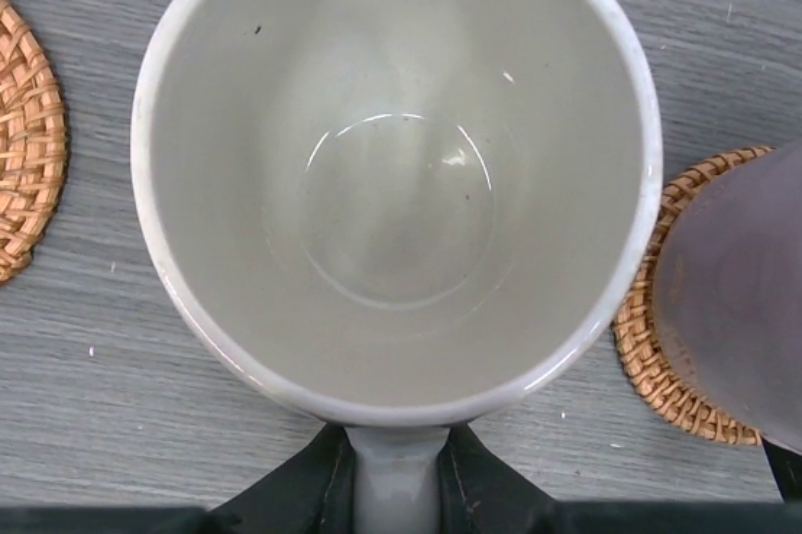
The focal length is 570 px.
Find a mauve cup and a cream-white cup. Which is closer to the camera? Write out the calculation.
Mauve cup: pixel (763, 293), depth ≈ 12.1 cm
Cream-white cup: pixel (395, 191), depth ≈ 14.8 cm
Comparison: 12.1 < 14.8
Answer: mauve cup
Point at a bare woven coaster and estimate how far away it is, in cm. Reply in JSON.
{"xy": [6, 115], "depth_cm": 16.0}
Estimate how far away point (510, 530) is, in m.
0.065
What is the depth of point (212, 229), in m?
0.101
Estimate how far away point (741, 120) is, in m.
0.181
